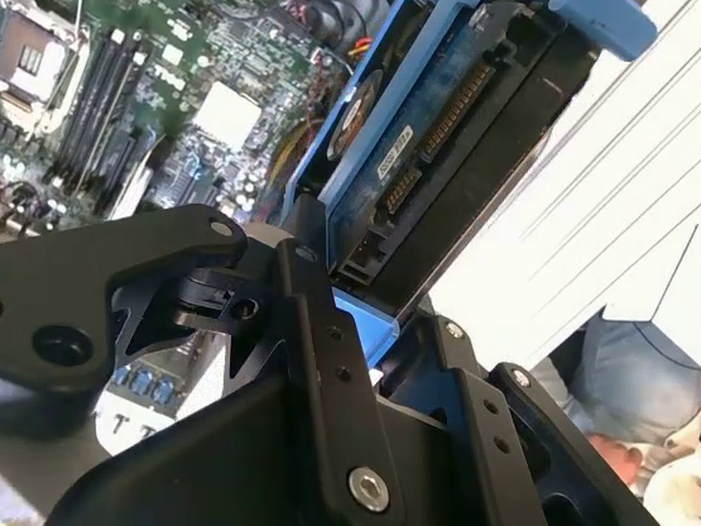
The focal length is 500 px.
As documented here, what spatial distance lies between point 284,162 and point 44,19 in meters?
0.218

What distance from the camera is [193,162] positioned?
1.459 ft

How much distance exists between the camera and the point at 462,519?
7.5cm

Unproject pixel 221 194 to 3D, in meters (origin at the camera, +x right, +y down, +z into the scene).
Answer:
(-0.120, -0.064, 0.460)

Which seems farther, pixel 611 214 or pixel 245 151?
pixel 611 214

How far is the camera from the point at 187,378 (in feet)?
1.424

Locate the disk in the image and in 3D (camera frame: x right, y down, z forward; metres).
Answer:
[437,138], at (0.020, -0.028, 0.115)

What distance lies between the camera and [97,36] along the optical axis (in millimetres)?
390

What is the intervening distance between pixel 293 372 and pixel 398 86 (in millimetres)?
92

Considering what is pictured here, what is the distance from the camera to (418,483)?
7.7cm

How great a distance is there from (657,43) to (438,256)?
1.402ft

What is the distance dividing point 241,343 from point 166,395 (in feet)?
1.146

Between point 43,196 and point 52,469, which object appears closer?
point 52,469

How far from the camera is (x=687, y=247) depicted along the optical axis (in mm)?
647

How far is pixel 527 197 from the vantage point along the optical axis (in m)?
0.497

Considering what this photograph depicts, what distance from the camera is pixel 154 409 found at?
402mm

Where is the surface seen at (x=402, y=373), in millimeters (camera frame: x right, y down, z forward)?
(12, 26, 119)

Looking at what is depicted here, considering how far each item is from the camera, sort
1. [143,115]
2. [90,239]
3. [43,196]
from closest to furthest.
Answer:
[90,239] → [143,115] → [43,196]

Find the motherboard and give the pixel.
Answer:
[123,87]
